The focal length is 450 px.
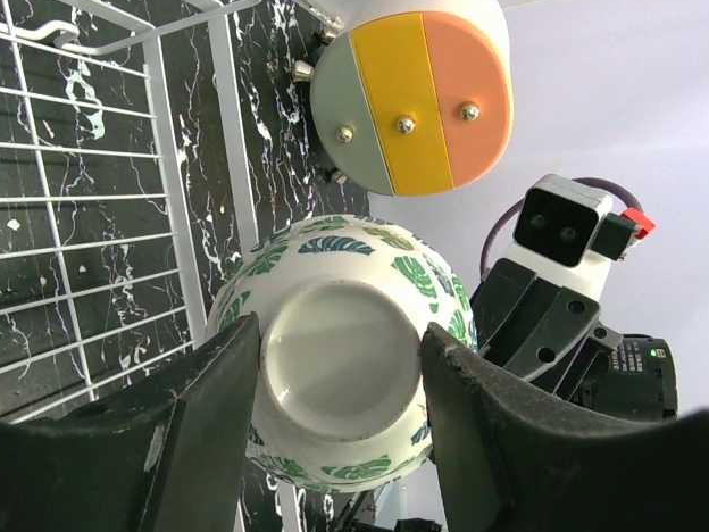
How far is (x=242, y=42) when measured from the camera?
46.1 centimetres

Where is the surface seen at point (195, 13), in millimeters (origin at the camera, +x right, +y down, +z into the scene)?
(-143, -228, 397)

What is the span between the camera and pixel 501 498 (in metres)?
0.07

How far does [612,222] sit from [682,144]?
1.869 feet

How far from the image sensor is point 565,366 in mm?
231

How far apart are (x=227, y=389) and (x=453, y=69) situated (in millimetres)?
468

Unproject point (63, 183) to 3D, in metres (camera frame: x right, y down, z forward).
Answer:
(-0.185, -0.052, 0.276)

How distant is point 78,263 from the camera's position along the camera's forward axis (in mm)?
285

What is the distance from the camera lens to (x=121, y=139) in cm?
31.8

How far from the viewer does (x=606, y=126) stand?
0.70 m

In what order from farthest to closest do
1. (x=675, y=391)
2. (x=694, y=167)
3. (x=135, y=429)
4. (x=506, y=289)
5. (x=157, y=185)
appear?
(x=694, y=167) → (x=157, y=185) → (x=675, y=391) → (x=506, y=289) → (x=135, y=429)

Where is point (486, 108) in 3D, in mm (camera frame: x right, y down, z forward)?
(149, -177, 504)

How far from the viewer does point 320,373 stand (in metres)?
0.15

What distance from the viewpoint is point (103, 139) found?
30.5cm

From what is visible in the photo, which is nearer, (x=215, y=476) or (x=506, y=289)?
(x=215, y=476)

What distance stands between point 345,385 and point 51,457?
0.11m

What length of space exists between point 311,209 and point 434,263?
43.1cm

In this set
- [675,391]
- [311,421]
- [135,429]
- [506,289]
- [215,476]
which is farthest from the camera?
[675,391]

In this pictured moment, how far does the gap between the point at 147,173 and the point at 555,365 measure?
31.0 centimetres

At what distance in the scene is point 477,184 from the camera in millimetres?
779

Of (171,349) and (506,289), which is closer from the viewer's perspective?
(506,289)

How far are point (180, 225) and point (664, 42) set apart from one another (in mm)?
737
